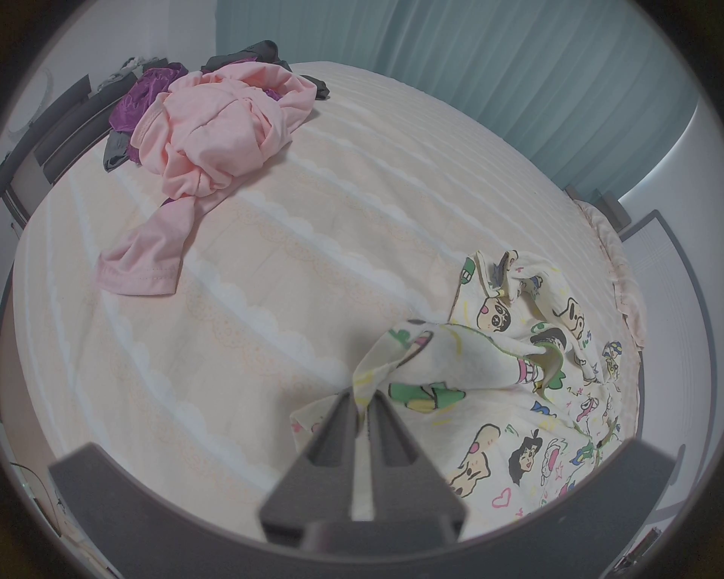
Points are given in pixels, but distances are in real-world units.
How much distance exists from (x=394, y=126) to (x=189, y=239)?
37.5 cm

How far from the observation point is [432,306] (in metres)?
0.153

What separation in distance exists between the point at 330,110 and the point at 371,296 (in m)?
0.362

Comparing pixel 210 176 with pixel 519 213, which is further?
pixel 519 213

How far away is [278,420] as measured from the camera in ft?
0.310

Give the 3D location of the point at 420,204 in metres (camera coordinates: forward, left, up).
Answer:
(0.205, -0.068, 0.096)

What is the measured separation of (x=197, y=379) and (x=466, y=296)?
215 millimetres

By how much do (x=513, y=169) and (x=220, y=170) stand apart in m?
0.694

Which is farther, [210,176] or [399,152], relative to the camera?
[399,152]

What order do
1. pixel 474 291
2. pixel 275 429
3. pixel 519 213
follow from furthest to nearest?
pixel 519 213 → pixel 474 291 → pixel 275 429

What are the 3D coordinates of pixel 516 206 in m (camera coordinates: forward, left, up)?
(0.291, -0.296, 0.157)

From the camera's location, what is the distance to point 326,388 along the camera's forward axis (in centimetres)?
10.9

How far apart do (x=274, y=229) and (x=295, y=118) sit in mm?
207

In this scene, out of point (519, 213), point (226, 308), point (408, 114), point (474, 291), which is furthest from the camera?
point (408, 114)

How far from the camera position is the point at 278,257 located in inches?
5.46

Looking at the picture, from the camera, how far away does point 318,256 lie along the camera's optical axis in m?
0.147

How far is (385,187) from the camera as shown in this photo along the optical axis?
8.00 inches

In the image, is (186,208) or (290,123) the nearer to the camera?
(186,208)

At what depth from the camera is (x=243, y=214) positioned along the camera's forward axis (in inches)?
5.78

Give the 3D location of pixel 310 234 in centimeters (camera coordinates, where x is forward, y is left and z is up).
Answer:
(15.4, 4.1, 4.5)

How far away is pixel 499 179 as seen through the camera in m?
0.325

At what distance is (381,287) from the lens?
149 millimetres

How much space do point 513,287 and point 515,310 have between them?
1.11 inches
